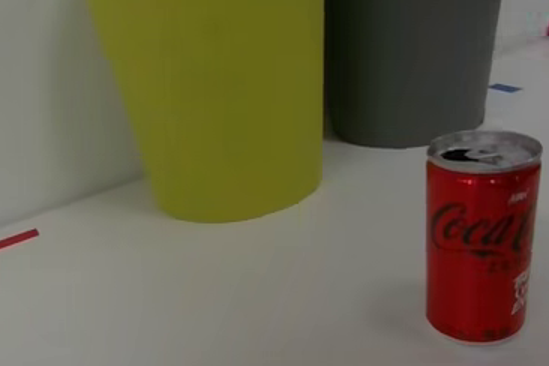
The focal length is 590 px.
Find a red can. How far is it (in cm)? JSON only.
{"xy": [479, 203], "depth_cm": 27.2}
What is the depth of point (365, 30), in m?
0.53
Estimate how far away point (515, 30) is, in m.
0.82
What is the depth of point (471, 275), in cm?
29.1
